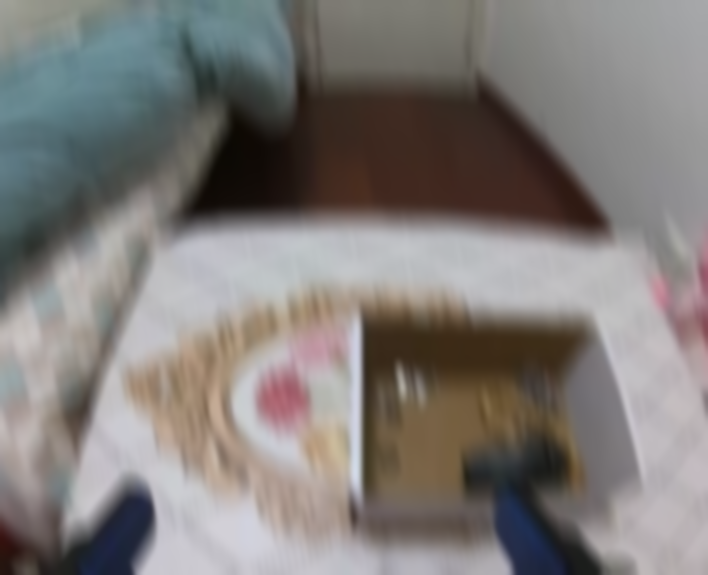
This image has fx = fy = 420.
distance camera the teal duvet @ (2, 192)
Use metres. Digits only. 0.272
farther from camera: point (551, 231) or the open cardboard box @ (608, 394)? point (551, 231)
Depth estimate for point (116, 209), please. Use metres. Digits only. 0.435
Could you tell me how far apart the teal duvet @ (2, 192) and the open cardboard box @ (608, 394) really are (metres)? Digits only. 0.518
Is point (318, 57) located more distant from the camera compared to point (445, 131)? Yes.
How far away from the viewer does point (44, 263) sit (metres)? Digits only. 0.346
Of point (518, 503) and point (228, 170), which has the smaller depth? point (518, 503)
